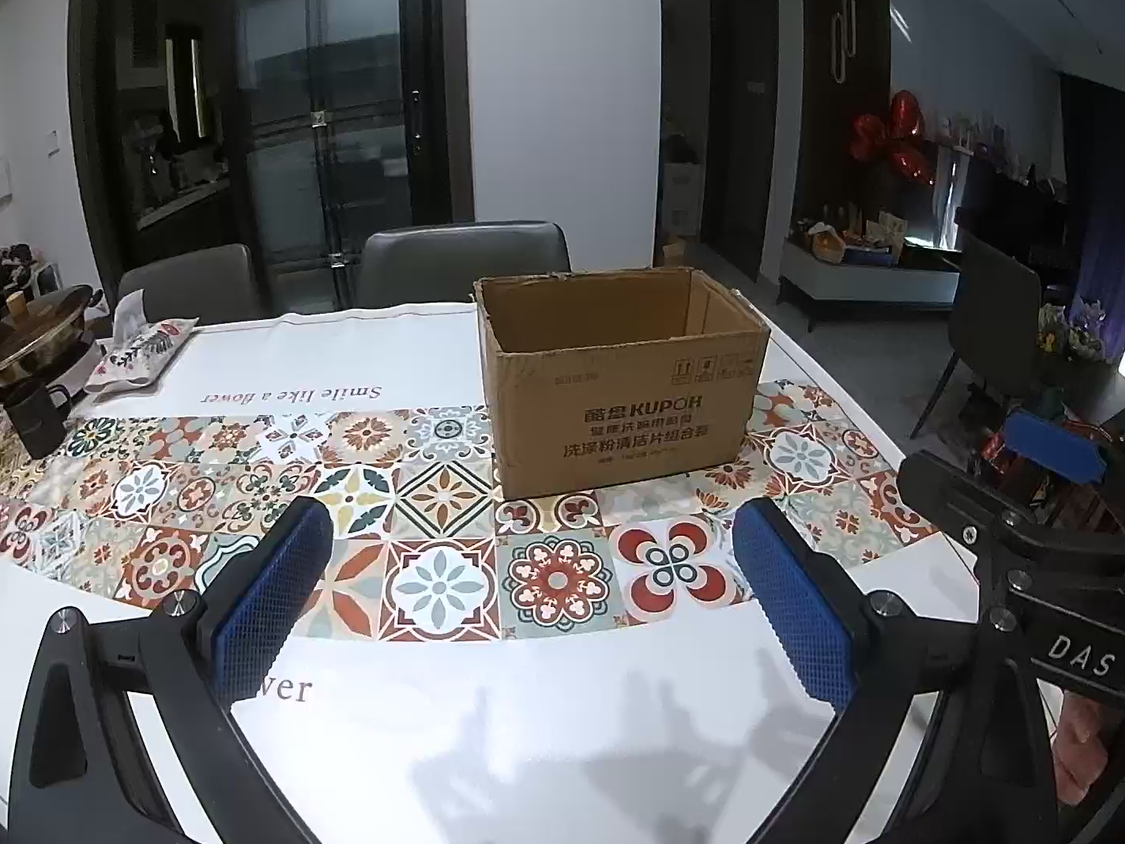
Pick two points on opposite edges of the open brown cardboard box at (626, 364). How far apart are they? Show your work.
Physical size ≈ 21.2 cm
Endpoints: (618, 270), (636, 481)
Apparent size = sqrt((636 - 618)^2 + (481 - 270)^2) = 212 px
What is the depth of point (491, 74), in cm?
127.4
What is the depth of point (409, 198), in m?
1.56
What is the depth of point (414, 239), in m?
0.83
